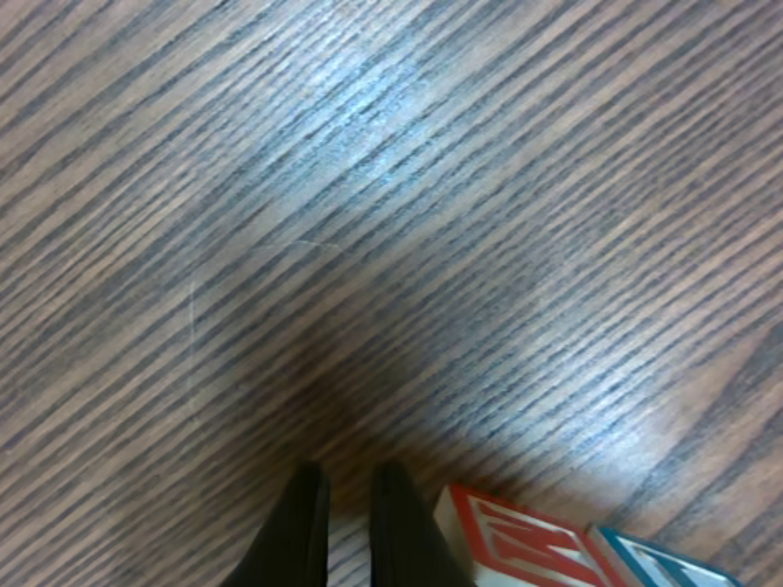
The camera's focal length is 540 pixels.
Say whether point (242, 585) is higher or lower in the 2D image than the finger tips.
lower
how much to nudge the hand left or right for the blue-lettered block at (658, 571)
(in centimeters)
6.0 centimetres to the right
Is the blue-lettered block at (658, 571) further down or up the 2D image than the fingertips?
down
